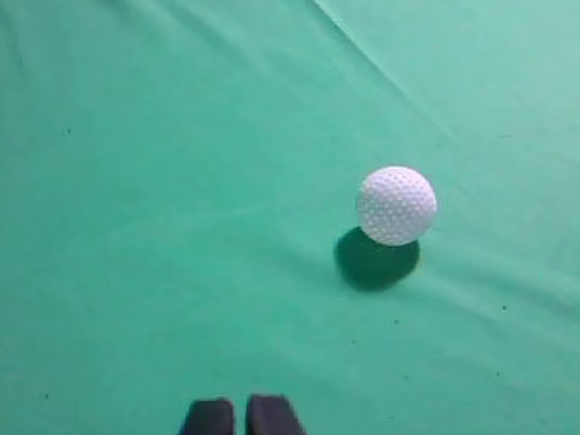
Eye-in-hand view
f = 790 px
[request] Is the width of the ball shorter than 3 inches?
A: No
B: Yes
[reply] B
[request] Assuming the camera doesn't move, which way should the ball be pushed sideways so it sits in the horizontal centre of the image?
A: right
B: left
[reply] B
